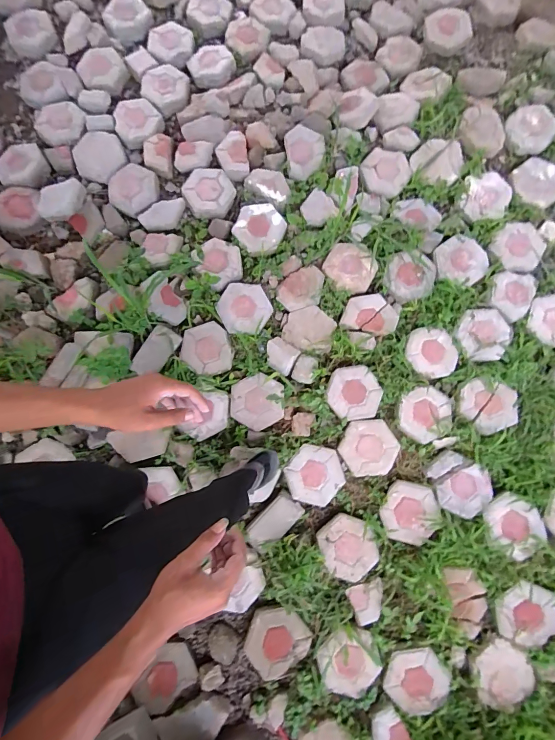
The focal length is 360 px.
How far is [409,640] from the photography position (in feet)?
3.921

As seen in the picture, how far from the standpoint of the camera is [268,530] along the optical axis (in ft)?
4.172

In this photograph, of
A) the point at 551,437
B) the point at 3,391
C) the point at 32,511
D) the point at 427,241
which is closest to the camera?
the point at 3,391

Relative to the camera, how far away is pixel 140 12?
166.0 cm

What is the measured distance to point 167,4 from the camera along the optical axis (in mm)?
1712

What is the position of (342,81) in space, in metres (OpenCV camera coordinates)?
(0.293, -1.305, 1.638)

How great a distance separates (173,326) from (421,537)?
1.177 meters

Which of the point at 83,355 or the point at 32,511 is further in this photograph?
the point at 83,355

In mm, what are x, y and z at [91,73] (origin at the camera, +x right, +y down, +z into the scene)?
(-849, -1353, 1651)

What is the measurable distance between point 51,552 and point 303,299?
1.160 m

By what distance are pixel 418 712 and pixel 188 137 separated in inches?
90.24

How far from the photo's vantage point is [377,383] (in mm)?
1353

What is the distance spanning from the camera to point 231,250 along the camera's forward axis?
1.474m

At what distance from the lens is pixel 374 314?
1.416 m

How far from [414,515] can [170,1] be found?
8.160ft

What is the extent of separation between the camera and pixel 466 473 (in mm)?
1295

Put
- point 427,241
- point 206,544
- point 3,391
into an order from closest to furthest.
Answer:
point 3,391 < point 206,544 < point 427,241

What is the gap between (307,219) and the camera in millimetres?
1478

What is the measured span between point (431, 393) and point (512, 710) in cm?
100.3

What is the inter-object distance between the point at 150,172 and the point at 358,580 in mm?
1760

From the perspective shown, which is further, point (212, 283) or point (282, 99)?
point (282, 99)

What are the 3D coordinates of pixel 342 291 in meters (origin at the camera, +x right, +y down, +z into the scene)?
(0.256, -0.308, 1.427)

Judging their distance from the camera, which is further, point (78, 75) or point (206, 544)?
point (78, 75)
